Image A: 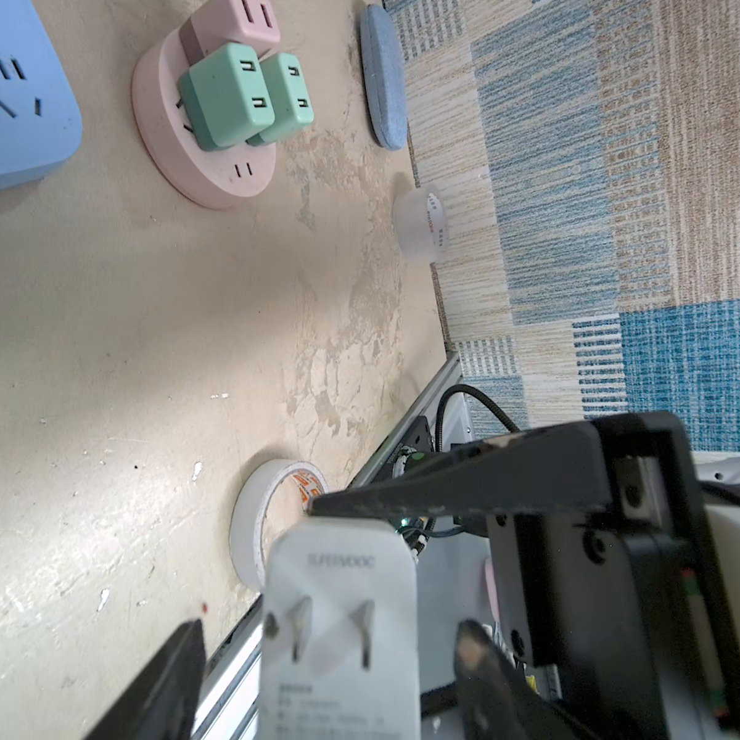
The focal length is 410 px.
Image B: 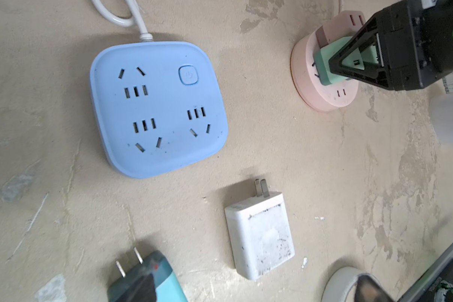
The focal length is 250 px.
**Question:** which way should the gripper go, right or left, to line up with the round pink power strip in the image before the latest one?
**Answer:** left

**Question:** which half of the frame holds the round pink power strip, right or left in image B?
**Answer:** right

